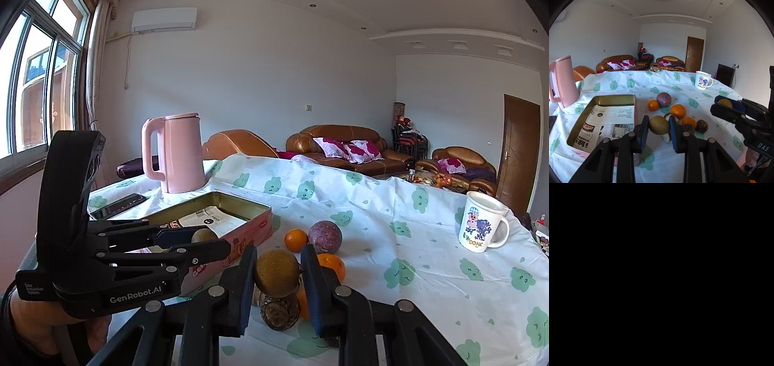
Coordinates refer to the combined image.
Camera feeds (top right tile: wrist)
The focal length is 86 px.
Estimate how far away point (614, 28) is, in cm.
211.4
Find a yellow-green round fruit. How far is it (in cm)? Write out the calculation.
Location: (659, 124)
Opposite edges: (649, 126), (669, 124)
Span in the image = sqrt((669 - 649)**2 + (126 - 124)**2) = 20 px
Actual span ~ 2.5 cm
Distance from the camera = focal length * actual span / span in the image = 86 * 2.5 / 20 = 10.8 cm
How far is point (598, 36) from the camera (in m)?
1.67
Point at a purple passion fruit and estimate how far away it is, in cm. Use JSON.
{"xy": [663, 99], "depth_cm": 26.9}
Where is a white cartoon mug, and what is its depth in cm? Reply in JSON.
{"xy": [702, 82], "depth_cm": 44.9}
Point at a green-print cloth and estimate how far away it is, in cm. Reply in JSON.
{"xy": [633, 84], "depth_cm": 42.8}
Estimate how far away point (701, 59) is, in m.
3.82
